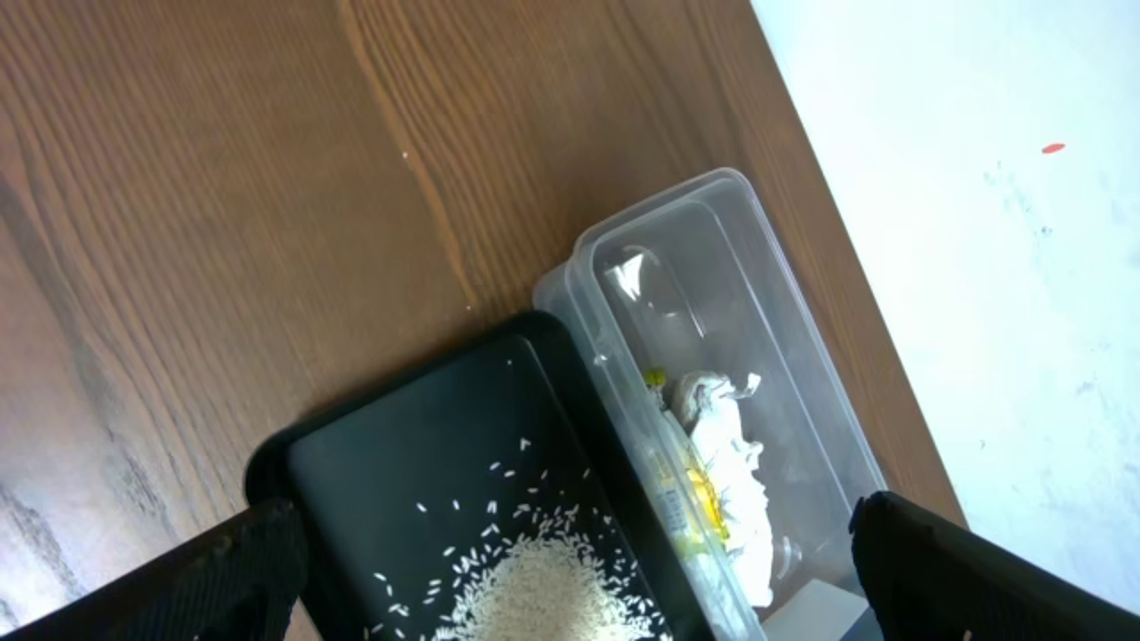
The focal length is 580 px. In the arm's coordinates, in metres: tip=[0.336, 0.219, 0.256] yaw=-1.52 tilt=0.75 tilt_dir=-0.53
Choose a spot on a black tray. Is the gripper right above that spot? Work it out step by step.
Black tray: pixel (401, 451)
Spot straight below the gripper: (360, 443)
Offset right in the image ~ 0.023 m
Offset up in the image ~ -0.005 m
Image right, in the arm's axes = (cos(yaw), sin(yaw)) = (cos(-1.52), sin(-1.52)) = (0.051, -0.999)
Image up, in the arm's axes = (-sin(yaw), cos(yaw)) = (0.999, 0.051)
Move = offset right * image right + offset up * image up = 0.023 * (0.051, -0.999) + (-0.005) * (0.999, 0.051) = (-0.004, -0.023) m
Target = tip + move = (0.336, 0.219) + (-0.004, -0.023) = (0.332, 0.196) m
Length of the move = sqrt((-0.004)**2 + (-0.023)**2) = 0.023 m
Lined up (within 0.02 m)? 0.023 >= 0.02, so no
